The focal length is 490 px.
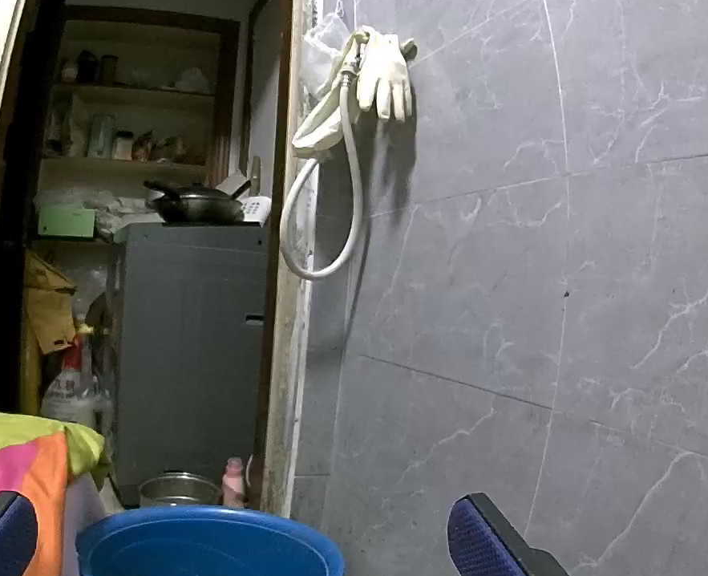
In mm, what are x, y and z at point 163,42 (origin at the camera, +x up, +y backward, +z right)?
(1288, -2162, -883)

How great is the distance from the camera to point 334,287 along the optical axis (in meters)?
1.114

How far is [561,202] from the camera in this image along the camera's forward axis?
23.81 inches

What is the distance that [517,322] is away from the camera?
26.10 inches

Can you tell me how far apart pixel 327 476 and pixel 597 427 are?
747mm

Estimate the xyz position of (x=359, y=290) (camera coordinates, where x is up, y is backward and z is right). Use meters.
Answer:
(-0.006, -1.081, 0.012)

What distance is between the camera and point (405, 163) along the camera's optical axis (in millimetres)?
946

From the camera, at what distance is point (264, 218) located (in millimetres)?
1721

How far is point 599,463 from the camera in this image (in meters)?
0.504

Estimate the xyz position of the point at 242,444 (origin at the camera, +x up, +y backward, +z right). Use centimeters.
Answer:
(-46.8, -139.6, -32.5)

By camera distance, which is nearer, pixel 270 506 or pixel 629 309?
pixel 629 309

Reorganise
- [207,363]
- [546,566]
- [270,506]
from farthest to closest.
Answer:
[207,363] → [270,506] → [546,566]

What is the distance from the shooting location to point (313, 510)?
1099 millimetres

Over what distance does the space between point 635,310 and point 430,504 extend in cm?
47.7

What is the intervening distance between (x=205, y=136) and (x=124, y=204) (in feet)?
1.694

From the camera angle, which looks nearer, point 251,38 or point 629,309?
point 629,309

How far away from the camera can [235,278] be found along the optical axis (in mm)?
1406

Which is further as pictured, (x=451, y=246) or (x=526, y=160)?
(x=451, y=246)

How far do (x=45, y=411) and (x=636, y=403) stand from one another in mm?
1861

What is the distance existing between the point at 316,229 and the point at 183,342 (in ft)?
1.746

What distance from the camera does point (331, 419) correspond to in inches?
43.74

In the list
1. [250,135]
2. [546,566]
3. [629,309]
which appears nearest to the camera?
[546,566]

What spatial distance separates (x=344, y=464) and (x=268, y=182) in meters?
1.151
